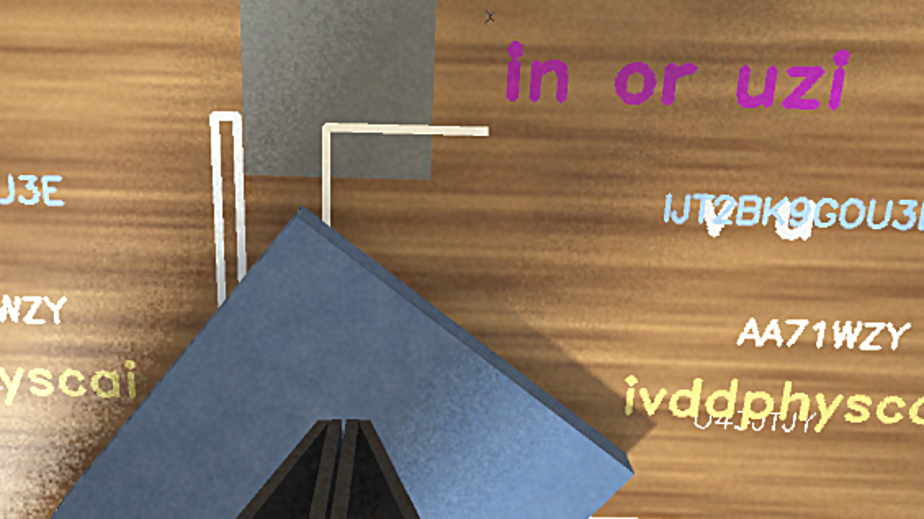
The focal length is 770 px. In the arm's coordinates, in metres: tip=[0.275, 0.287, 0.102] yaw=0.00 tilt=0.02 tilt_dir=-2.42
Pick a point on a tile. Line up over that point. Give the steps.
Tile: pixel (342, 361)
Spot straight below the gripper: (368, 315)
Gap right in the picture ≈ -0.006 m
Gap up in the picture ≈ -0.011 m
Picture right, in the arm's axes = (cos(yaw), sin(yaw)) = (cos(0.00), sin(0.00)) = (1.000, 0.000)
Picture up, in the arm's axes = (-sin(yaw), cos(yaw)) = (0.000, 1.000)
Move = gap right × picture right + gap up × picture up = -0.006 × (1.000, 0.000) + (-0.011) × (0.000, 1.000) = (-0.006, -0.011) m
New position = tip + move = (0.275, 0.287) + (-0.006, -0.011) = (0.269, 0.276) m
Distance to move = √((-0.006)² + (-0.011)²) = 0.013 m
Lined up before the move (within 0.02 m)? 0.013 < 0.02, so yes
